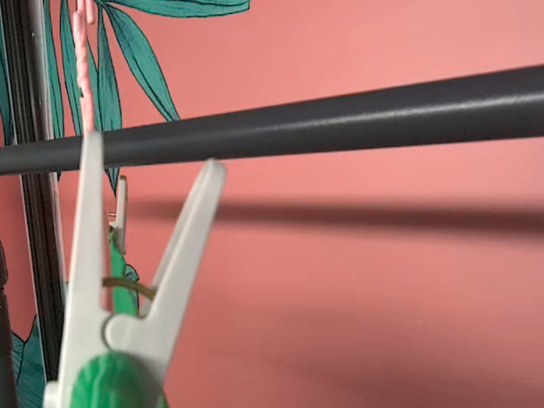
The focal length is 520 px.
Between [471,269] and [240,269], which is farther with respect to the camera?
[240,269]

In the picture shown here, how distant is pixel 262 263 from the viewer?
1.988 ft

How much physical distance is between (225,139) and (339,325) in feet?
1.24

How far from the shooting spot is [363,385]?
570 mm

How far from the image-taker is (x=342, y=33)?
0.55 metres

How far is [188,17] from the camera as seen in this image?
2.002ft

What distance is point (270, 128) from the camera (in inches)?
8.76

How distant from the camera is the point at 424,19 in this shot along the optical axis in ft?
1.69

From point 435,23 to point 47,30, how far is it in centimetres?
47.4

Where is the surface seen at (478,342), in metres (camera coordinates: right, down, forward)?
(0.167, 0.115, 0.524)

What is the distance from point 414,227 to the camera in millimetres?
538

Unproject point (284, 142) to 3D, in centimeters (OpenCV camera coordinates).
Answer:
(0.2, -2.2, 22.2)

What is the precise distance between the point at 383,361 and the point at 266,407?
14.5cm

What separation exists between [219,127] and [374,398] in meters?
0.41

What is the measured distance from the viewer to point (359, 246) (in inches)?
22.07

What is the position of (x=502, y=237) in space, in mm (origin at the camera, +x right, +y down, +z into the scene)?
(176, 30, 510)

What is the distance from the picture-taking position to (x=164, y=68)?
2.074 ft

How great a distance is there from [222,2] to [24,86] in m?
0.30
